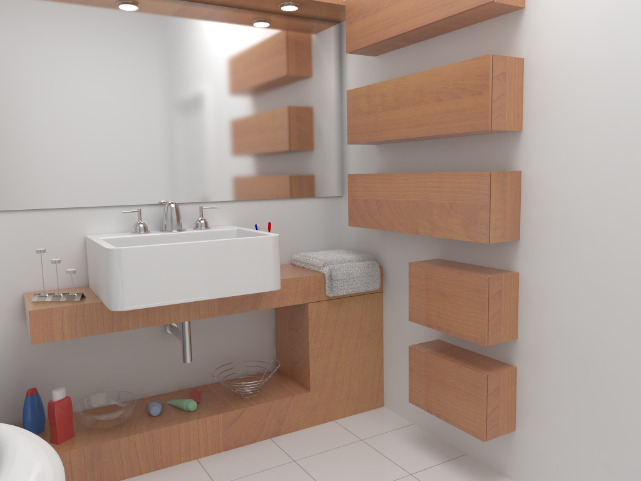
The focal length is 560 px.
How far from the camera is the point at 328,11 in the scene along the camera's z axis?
8.67 ft

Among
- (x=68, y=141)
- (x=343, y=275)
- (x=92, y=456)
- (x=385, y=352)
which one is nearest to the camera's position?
(x=92, y=456)

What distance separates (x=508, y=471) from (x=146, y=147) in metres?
1.97

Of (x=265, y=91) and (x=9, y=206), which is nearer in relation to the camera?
(x=9, y=206)

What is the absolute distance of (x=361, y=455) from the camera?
2301mm

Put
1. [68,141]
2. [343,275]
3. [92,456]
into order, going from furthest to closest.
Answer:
[343,275], [68,141], [92,456]

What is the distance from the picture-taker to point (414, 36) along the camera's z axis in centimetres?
224

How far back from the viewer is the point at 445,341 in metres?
2.35

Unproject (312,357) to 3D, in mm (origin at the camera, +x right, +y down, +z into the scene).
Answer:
(-39, 535, 2532)

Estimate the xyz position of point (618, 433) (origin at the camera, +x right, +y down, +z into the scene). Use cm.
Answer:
(92, 59, 170)

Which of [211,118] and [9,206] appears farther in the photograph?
[211,118]

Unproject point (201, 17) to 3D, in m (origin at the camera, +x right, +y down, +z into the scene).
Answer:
(-0.53, -1.00, 2.49)

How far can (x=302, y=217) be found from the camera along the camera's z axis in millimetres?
2848

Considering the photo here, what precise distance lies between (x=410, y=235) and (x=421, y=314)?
42 centimetres

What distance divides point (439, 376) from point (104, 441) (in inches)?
51.3

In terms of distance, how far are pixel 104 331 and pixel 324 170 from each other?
1354mm

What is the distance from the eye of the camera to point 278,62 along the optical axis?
8.83ft

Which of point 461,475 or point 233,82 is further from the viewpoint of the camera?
point 233,82

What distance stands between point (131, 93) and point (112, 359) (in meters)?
1.15

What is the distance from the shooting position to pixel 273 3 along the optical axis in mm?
2501

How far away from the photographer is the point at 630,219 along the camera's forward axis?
1.62 metres

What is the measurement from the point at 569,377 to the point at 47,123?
2.16 meters

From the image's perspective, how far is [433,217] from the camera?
6.93 ft
